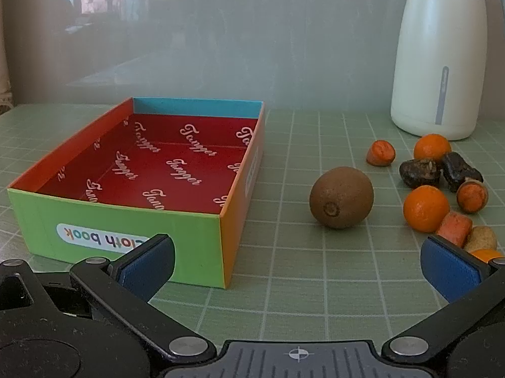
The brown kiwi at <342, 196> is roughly 5 cm across.
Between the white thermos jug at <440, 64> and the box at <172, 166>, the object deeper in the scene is the white thermos jug.
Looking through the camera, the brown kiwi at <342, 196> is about 28 cm away.
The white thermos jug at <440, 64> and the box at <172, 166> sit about 34 cm from each other.
